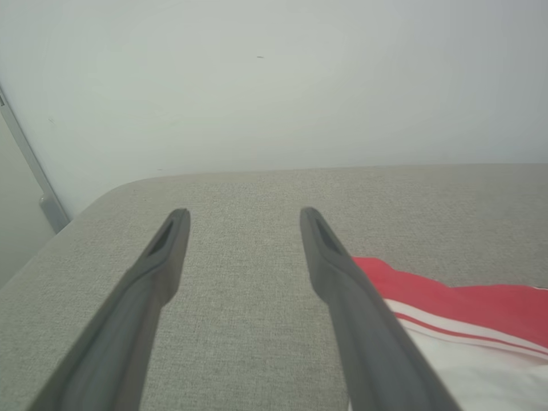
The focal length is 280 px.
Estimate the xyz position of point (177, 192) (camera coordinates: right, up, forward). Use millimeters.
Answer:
(-152, 22, 435)

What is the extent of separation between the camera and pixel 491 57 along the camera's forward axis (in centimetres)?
49.9

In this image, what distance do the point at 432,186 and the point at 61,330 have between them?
449 millimetres

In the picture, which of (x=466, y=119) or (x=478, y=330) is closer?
(x=478, y=330)

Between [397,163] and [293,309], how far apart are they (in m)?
0.49

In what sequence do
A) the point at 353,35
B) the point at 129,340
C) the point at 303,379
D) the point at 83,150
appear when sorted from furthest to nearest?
1. the point at 83,150
2. the point at 353,35
3. the point at 303,379
4. the point at 129,340

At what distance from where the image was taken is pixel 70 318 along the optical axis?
9.74 inches

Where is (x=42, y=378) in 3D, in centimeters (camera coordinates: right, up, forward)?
(-18.2, -13.7, 20.4)

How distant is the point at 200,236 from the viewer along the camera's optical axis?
12.88 inches

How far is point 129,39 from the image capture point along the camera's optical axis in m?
0.53

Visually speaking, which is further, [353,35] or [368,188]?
[353,35]

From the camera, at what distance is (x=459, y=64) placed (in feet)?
1.67

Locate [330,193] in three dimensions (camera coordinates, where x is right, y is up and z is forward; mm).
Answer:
(78, 18, 388)

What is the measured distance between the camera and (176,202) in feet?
1.32

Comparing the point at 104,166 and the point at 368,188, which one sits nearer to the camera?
the point at 368,188

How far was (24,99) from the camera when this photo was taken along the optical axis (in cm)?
61.2

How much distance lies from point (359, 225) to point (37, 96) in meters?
0.77

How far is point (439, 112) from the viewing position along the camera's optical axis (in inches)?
22.03

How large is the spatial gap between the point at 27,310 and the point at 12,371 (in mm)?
70

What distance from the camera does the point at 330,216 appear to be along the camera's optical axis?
0.34m

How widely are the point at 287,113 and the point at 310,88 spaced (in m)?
0.07

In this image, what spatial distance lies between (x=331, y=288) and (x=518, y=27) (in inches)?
25.81

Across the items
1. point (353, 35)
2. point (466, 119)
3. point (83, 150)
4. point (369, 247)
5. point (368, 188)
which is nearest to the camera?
point (369, 247)
